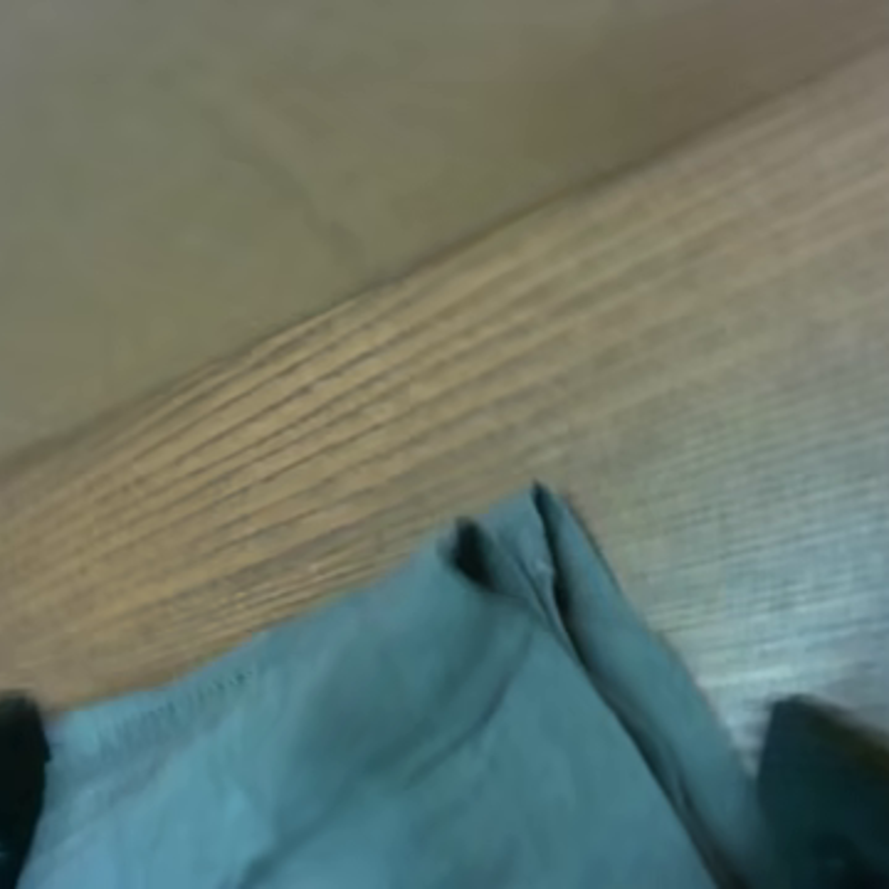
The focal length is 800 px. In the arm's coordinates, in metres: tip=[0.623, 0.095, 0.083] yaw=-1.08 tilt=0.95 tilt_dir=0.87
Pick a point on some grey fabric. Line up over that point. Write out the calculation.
Grey fabric: at (455, 737)
Going straight down, the gripper lands at: (601, 767)
Error right in the image ≈ -0.033 m
Error up in the image ≈ 0.008 m
Image right, in the arm's axes = (cos(yaw), sin(yaw)) = (cos(-1.08), sin(-1.08)) = (0.471, -0.882)
Image up, in the arm's axes = (-sin(yaw), cos(yaw)) = (0.882, 0.471)
Move = error right × image right + error up × image up = -0.033 × (0.471, -0.882) + 0.008 × (0.882, 0.471) = (-0.008, 0.033) m
Goal = tip + move = (0.623, 0.095) + (-0.008, 0.033) = (0.615, 0.128) m
Distance to move = √((-0.008)² + 0.033²) = 0.034 m
Lined up already (within 0.02 m)? 0.034 ≥ 0.02, so no
